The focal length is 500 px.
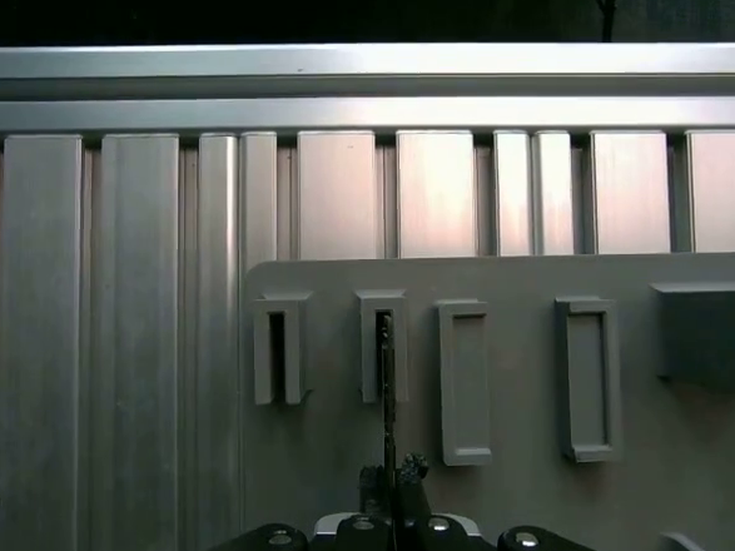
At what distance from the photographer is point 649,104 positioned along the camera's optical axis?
0.204 metres

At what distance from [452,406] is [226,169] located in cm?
12.6

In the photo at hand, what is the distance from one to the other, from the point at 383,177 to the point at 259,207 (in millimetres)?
51

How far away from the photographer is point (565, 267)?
19.4 centimetres

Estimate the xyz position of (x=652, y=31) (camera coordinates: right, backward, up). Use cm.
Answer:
(62.2, -108.7, 53.2)

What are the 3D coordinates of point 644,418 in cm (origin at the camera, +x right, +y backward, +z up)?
(10.7, -19.3, -5.5)

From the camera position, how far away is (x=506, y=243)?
0.199 m

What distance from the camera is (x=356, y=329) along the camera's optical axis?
7.49 inches

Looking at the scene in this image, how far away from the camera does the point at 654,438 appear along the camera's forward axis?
193 mm

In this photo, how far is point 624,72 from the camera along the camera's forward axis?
204 mm

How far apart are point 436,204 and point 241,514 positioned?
14.4 cm

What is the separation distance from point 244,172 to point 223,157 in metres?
0.011

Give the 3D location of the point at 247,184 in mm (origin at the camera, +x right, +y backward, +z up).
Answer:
(-48, -197, 36)

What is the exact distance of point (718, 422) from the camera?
194mm

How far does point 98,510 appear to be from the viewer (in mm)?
190

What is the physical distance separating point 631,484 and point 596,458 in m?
0.027

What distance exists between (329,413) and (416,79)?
0.450 feet

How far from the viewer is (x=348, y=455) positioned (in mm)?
189
